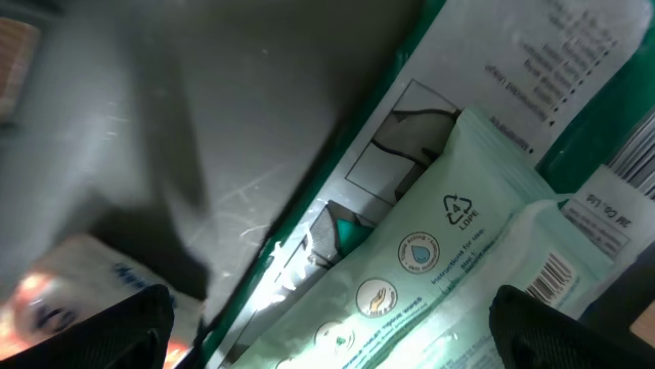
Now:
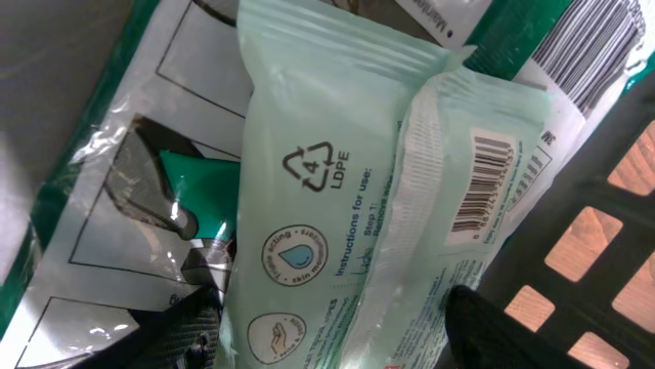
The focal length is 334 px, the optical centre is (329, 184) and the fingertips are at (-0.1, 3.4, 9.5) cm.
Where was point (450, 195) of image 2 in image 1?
[521, 276]
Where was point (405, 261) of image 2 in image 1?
[477, 299]
